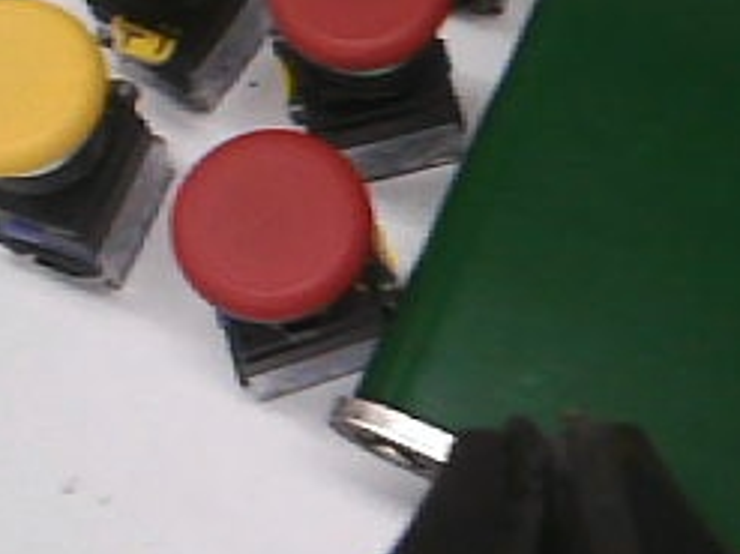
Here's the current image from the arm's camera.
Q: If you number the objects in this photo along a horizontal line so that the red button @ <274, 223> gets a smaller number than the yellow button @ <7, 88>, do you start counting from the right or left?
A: Right
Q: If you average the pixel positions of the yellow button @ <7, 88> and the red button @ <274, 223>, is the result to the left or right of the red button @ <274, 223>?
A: Left
